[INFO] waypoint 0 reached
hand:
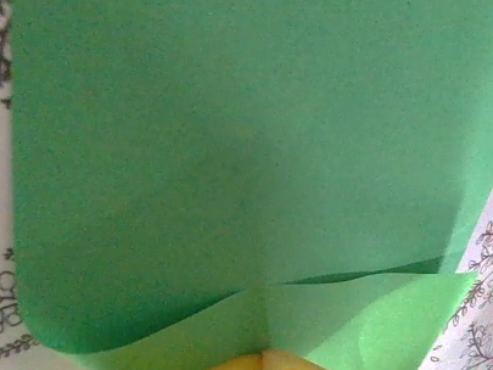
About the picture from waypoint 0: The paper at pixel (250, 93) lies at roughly 6.9 cm from the camera.
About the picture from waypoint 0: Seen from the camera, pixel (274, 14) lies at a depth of 6.7 cm.
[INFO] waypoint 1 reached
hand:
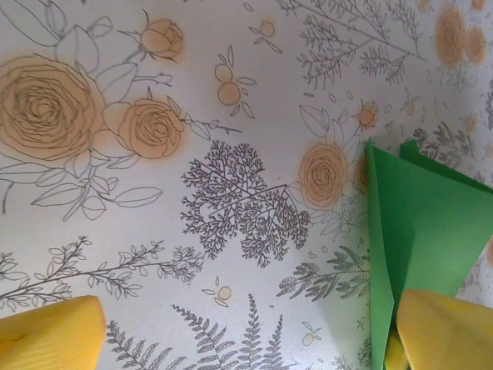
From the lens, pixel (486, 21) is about 28.9 cm away.
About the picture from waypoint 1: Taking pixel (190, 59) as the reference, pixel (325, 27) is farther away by 4.1 cm.
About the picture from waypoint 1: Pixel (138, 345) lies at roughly 14.8 cm from the camera.
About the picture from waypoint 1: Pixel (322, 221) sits 20.3 cm from the camera.
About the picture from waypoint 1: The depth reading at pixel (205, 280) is 16.3 cm.
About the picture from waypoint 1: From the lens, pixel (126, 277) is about 14.3 cm away.
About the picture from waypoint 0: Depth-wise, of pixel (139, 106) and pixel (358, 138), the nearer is pixel (139, 106).
